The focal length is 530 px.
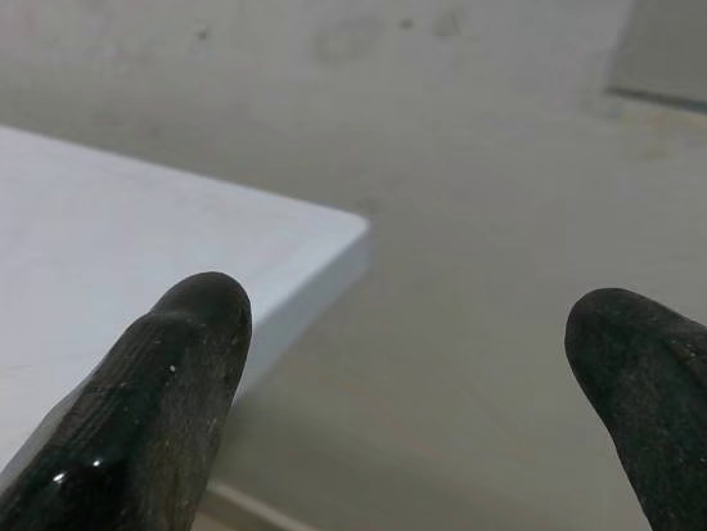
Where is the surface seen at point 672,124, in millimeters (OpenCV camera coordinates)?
(258, -114, 401)

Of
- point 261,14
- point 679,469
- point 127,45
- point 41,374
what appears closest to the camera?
point 679,469

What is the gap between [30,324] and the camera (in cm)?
29.7

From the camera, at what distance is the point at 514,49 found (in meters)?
0.433

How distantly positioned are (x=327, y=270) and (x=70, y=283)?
170 millimetres

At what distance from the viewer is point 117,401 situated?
62 mm

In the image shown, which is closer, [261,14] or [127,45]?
[261,14]

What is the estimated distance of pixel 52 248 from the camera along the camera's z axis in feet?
1.224

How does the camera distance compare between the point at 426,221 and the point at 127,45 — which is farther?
the point at 127,45

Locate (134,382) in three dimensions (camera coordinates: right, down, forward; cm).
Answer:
(-2.7, 1.4, 6.5)

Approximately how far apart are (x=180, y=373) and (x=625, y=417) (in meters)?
0.068

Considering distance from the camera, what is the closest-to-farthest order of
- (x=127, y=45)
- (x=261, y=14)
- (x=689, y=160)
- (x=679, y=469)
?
(x=679, y=469) < (x=689, y=160) < (x=261, y=14) < (x=127, y=45)

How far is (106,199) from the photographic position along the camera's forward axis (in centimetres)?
44.9

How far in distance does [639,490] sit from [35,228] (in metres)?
0.433

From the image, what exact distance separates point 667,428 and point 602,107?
0.416 m

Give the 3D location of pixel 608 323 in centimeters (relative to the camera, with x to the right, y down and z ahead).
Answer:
(4.4, 1.0, 8.6)

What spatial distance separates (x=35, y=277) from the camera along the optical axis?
0.339 metres

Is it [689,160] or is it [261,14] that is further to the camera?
[261,14]

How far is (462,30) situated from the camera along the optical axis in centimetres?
44.5

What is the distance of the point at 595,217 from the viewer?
0.454 metres

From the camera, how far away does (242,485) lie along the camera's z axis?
0.858m

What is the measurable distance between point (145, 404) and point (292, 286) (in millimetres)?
295

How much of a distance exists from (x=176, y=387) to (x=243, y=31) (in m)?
0.543
